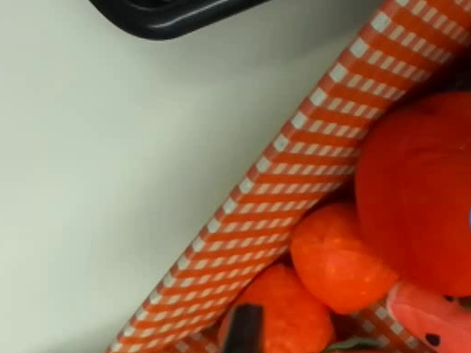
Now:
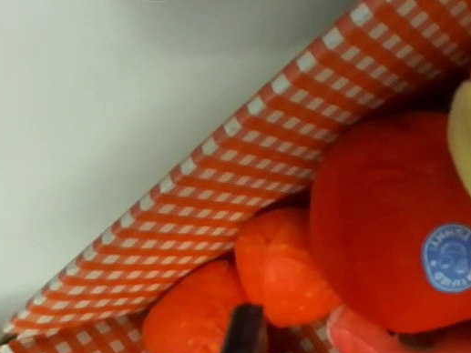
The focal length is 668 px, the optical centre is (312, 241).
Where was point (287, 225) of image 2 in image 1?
[337, 220]
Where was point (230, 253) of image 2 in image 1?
[285, 256]
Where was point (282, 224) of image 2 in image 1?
[332, 220]
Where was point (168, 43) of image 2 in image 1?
[187, 75]
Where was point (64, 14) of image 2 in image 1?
[85, 67]
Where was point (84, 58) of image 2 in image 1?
[111, 104]
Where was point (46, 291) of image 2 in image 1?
[133, 322]
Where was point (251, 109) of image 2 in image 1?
[296, 124]
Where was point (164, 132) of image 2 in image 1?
[198, 157]
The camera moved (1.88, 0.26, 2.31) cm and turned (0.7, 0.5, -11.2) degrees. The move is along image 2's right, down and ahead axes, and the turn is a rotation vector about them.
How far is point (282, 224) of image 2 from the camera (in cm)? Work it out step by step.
In image 1: (332, 220)
Lens distortion: small
Without the rotation = (332, 220) rotated by (-0.7, -0.5, 11.2) degrees = (329, 232)
Parallax in x = 329 - 282 = 47 px
Pixels from centre = 329 - 312 = 17 px
Depth = (focal length * move right - pixels from centre * move ahead) / parallax = (668 * 1.88 - 17 * 2.31) / 47 = (1255.84 - 39.27) / 47 = 1216.57 / 47 = 25.9 cm
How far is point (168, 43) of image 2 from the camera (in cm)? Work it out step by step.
In image 1: (187, 75)
Lens distortion: small
Without the rotation = (187, 75) rotated by (-0.7, -0.5, 11.2) degrees = (215, 62)
Parallax in x = 215 - 168 = 47 px
Pixels from centre = 215 - 312 = -97 px
Depth = (focal length * move right - pixels from centre * move ahead) / parallax = (668 * 1.88 - (-97) * 2.31) / 47 = (1255.84 - (-224.07)) / 47 = 1479.91 / 47 = 31.5 cm
